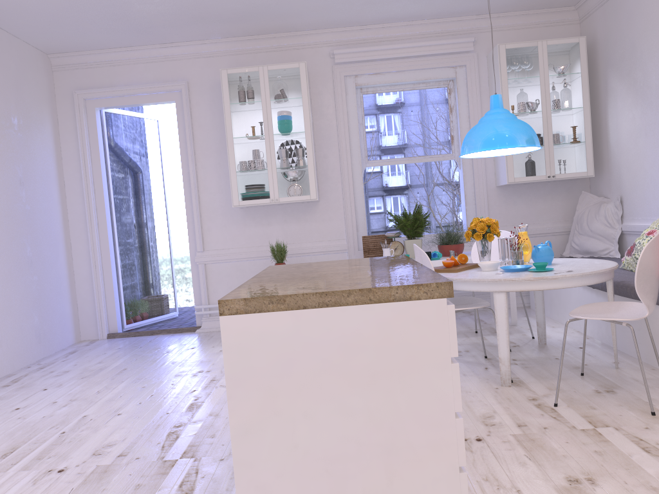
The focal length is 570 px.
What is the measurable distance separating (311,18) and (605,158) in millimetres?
3071

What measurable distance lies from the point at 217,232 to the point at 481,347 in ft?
9.63

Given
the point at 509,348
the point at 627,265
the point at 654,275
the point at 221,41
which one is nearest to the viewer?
the point at 654,275

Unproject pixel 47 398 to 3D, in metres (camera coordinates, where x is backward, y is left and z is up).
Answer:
(-3.84, 1.89, -1.02)

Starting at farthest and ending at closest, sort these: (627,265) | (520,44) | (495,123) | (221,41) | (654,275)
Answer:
(221,41) → (520,44) → (627,265) → (495,123) → (654,275)

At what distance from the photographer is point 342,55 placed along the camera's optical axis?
18.6ft

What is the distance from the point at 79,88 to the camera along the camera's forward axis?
5818mm

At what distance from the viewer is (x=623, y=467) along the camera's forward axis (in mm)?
2190

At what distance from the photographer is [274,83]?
17.7 ft

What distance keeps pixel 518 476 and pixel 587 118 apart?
164 inches

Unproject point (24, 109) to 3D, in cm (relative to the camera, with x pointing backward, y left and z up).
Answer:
(-523, 279, 126)

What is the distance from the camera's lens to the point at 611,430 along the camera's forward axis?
2541mm

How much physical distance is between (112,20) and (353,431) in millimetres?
4639

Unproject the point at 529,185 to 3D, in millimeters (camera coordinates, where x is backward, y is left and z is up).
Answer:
(-5778, -2030, 622)

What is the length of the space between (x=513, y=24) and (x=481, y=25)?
12.6 inches

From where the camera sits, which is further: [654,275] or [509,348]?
[509,348]

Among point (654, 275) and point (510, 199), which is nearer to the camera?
point (654, 275)

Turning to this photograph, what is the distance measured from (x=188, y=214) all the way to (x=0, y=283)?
73.7 inches

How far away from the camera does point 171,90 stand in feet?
19.0

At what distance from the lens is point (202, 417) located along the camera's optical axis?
319 cm

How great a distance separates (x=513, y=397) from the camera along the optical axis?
3078mm

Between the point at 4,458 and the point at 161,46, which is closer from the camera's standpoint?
the point at 4,458

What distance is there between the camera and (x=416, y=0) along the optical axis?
5.13 m
